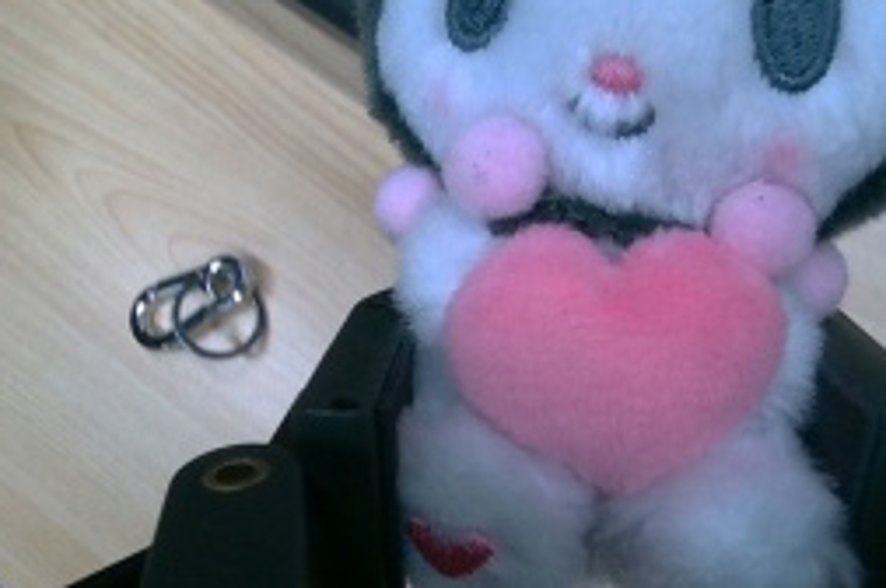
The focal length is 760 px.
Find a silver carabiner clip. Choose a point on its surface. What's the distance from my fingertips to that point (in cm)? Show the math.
Where the fingertips would meet: at (587, 362), depth ≈ 11.2 cm
Silver carabiner clip: at (180, 309), depth ≈ 26.5 cm
Forward = object depth - fingertip depth = 26.5 - 11.2 = 15.3 cm
Right of the fingertips ≈ -13.0 cm
Down from the fingertips ≈ -0.9 cm
Straight-line distance = sqrt(forward^2 + right^2 + down^2) = sqrt(15.3^2 + (-13.0)^2 + (-0.9)^2) = 20.1 cm
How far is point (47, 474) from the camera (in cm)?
27.0
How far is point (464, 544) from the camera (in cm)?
8.1
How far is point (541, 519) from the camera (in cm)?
7.9
